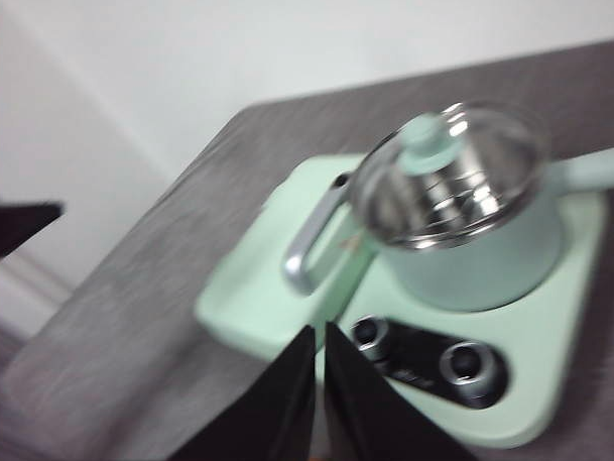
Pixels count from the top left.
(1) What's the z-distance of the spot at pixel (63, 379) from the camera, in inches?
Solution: 27.2 inches
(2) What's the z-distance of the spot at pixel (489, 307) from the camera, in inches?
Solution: 14.0 inches
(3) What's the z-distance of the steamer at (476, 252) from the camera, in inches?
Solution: 12.4 inches
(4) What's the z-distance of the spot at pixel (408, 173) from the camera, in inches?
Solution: 15.2 inches
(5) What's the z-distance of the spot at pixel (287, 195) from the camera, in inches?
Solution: 22.3 inches
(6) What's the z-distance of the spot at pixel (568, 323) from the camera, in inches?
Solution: 12.6 inches
